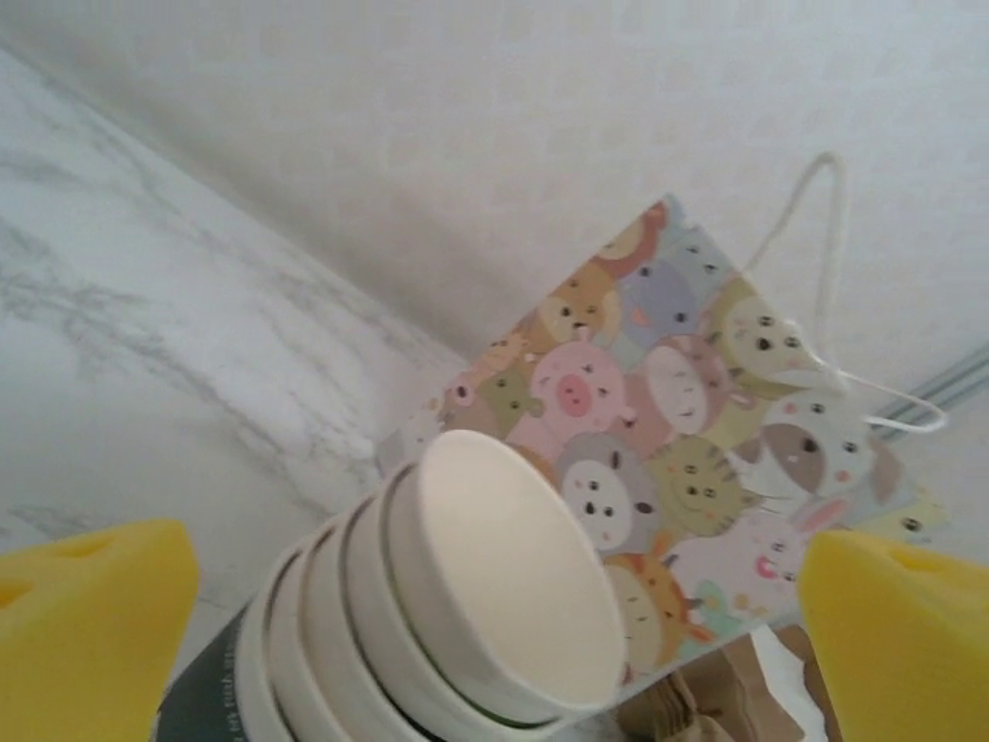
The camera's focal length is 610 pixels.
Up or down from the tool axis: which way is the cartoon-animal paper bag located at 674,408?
Down.
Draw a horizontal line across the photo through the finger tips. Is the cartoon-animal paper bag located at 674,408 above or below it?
Above.
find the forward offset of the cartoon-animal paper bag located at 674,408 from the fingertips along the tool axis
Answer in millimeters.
Approx. 197mm.
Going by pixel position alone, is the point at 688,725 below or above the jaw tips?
Below.
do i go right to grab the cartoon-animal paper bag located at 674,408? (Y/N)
Y
